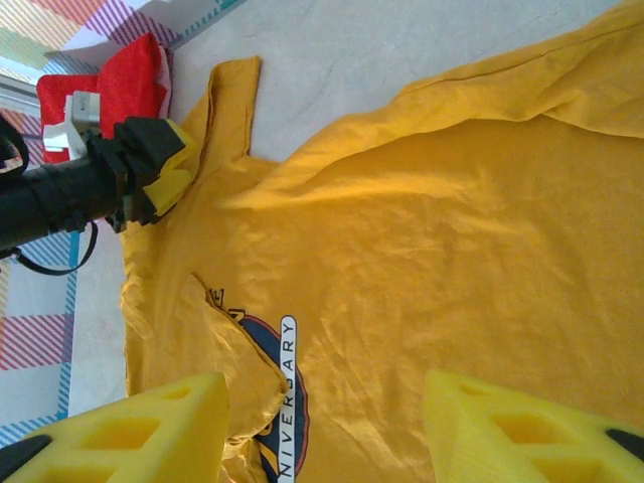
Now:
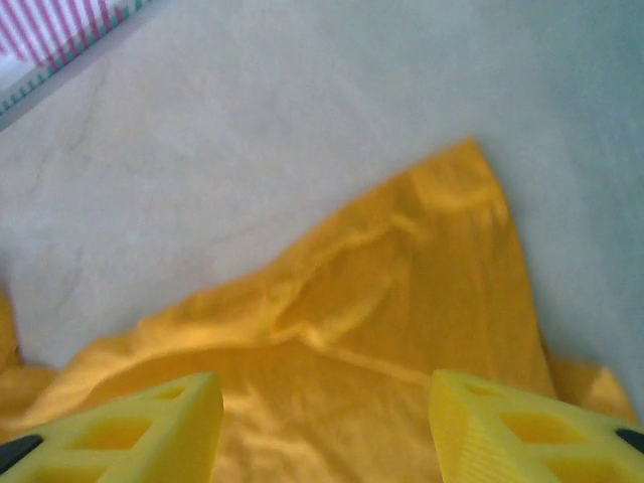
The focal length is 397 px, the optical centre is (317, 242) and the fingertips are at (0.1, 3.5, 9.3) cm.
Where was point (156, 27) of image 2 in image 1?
out of view
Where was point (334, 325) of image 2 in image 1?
[608, 96]
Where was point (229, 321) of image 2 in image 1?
[497, 85]
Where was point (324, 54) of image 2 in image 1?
out of view
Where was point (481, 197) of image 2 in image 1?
out of view
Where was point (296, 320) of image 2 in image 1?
[566, 89]
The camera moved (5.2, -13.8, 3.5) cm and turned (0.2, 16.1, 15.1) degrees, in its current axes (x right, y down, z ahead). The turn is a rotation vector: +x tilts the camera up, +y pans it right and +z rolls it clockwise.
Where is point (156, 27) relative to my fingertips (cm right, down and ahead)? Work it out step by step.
Same point in image 1: out of view, so can't triangulate
Depth ≈ 24.0 cm
Right of the camera ≈ -9.9 cm
Down from the camera ≈ -13.2 cm
From the fingertips = (right, down, depth) - fingertips = (-9.9, -13.2, 24.0) - (0.1, 3.5, 9.3) = (-10.0, -16.7, 14.7) cm
Would closing now pinch that exact spot? no
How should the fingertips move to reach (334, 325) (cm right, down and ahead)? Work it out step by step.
Same point in image 1: (608, 96)
Lens distortion: small
Corrected for the turn = (608, 96) rotated by (-0.2, -16.1, -15.1) degrees = (424, 68)
Shift in y = 68 - 325 = -257 px
Pixels from centre = 68 - 242 = -174 px
Depth = (focal length · move down - pixels from centre · move ahead) / shift = (397 · (-13.8) - (-174) · 3.5) / (-257) = (-5478.6 - (-609)) / (-257) = -4869.6 / (-257) = 18.9 cm
Right of the camera = (x - centre x) · depth / focal length = (334 - 317) · 18.9 / 397 = 0.8 cm
Down from the camera = (y - centre y) · depth / focal length = (325 - 242) · 18.9 / 397 = 4.0 cm
From the fingertips = (right, down, depth) - fingertips = (0.8, 4.0, 18.9) - (0.1, 3.5, 9.3) = (0.7, 0.5, 9.6) cm
Would closing now pinch that exact spot? no
